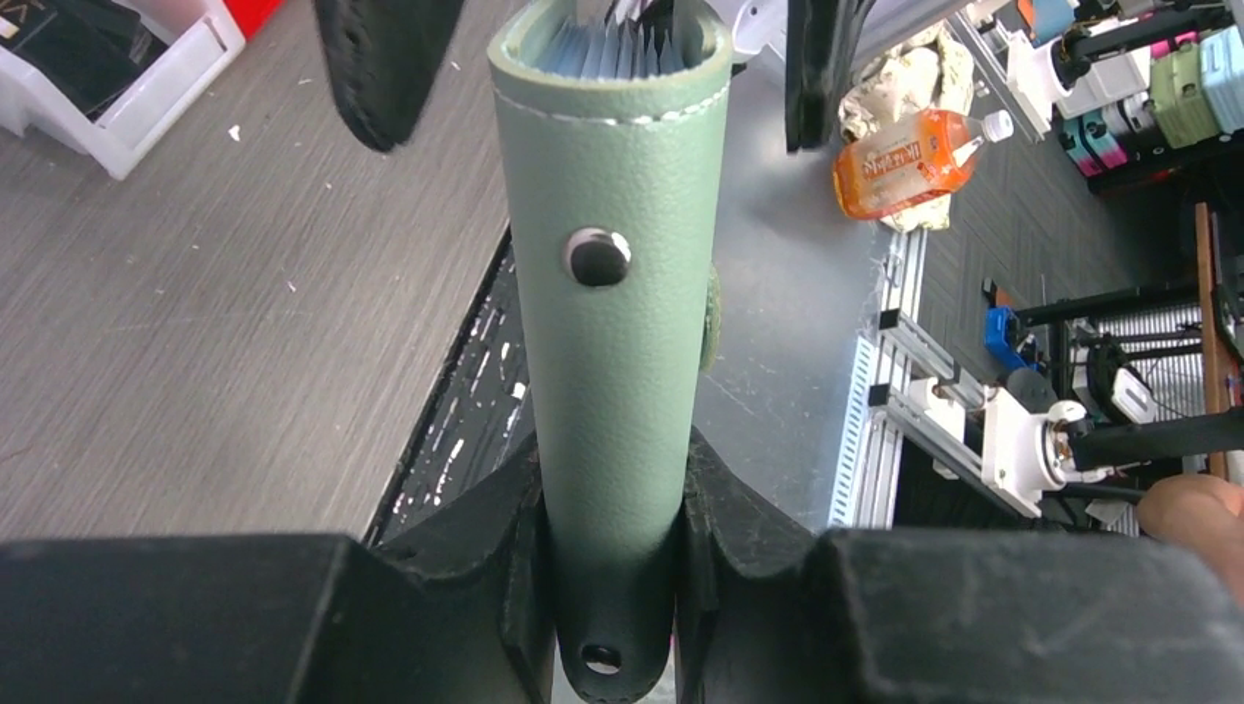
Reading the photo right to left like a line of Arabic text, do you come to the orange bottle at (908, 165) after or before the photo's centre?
Before.
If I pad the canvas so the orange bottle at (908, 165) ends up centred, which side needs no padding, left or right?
Left.
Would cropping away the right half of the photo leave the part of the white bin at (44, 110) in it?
Yes.
